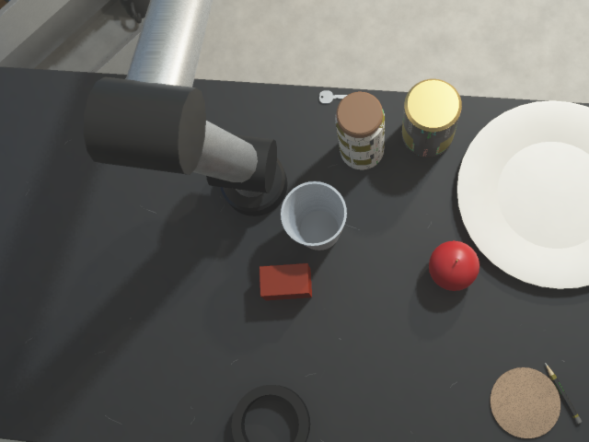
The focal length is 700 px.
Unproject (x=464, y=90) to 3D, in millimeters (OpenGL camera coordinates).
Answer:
(412, 316, -1690)

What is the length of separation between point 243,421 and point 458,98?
0.509 meters

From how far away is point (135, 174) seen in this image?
41.26 inches

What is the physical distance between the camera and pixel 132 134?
0.548 metres

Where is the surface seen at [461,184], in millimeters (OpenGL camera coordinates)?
(232, 51, -971)

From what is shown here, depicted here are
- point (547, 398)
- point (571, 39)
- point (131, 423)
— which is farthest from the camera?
point (571, 39)

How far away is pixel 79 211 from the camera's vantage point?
1.044 m

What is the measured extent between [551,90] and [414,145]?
852mm

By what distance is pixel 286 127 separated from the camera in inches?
40.87

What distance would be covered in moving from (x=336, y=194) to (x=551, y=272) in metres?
0.309

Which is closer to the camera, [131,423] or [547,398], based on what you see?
[547,398]

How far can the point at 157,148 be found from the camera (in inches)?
21.63

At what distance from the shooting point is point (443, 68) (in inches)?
67.32

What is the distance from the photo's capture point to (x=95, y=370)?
0.985 metres

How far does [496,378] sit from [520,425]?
6.5 centimetres

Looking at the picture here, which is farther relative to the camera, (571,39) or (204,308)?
(571,39)

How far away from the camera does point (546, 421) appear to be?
2.940ft
